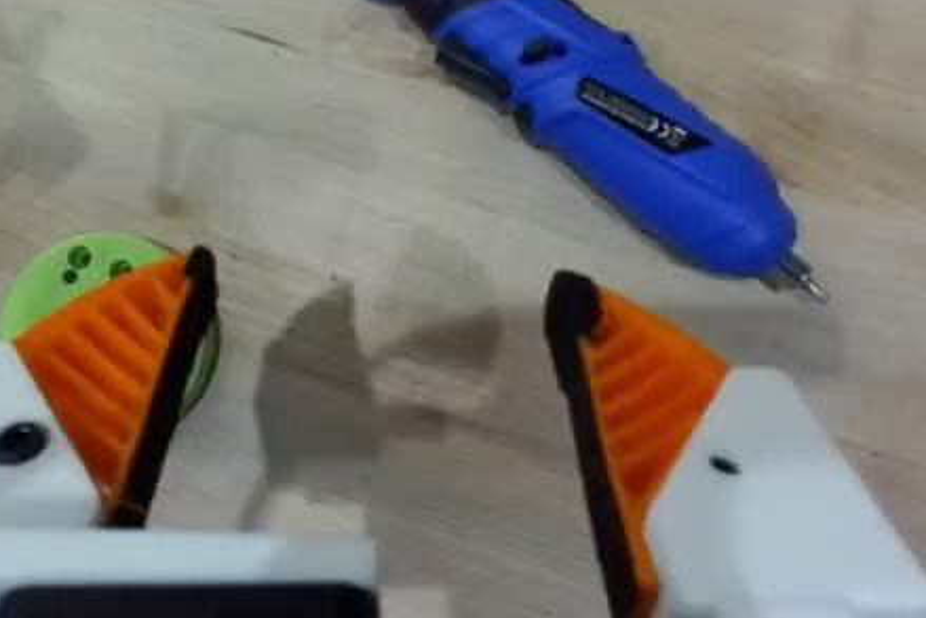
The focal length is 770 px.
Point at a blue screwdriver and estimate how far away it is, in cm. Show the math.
Position in the image: (557, 68)
Edges: (562, 158), (642, 58)
Size in the image = √((642 − 562)² + (158 − 58)²) = 128 px
Real size ≈ 4.8 cm
Distance from the camera = focal length × real size / size in the image = 770 × 4.8 / 128 = 28.9 cm
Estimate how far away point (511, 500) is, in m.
0.306
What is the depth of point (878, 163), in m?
0.310
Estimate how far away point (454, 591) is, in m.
0.304
